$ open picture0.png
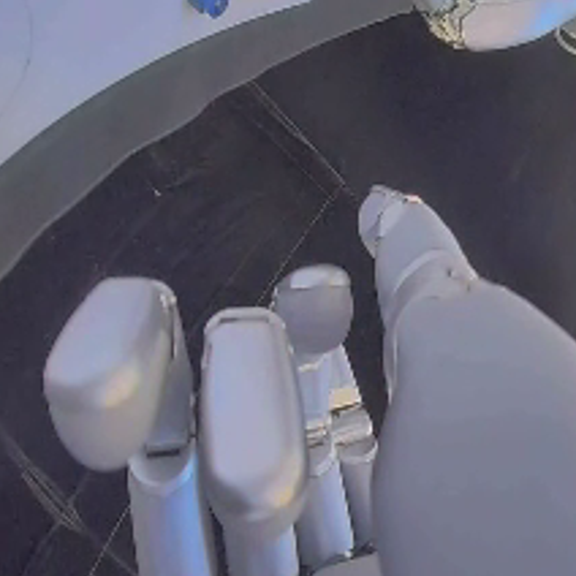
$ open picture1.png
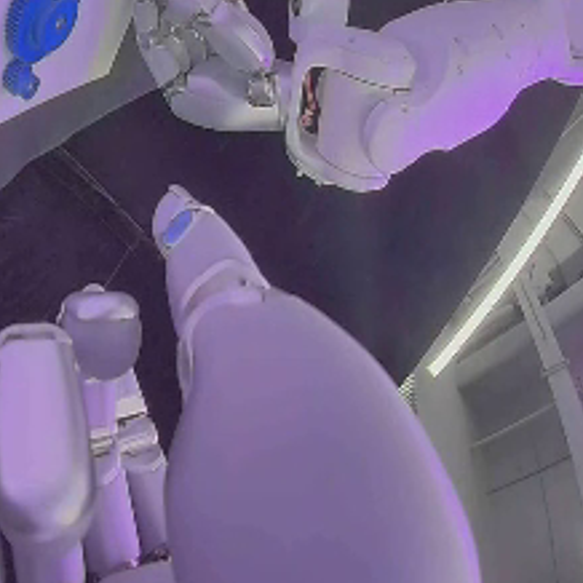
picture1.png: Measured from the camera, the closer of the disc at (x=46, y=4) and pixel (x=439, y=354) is the disc at (x=46, y=4).
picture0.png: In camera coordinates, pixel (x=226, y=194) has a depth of 85.1 cm.
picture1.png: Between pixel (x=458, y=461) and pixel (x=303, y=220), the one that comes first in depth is pixel (x=303, y=220).
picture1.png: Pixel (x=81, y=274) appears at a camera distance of 76.5 cm.
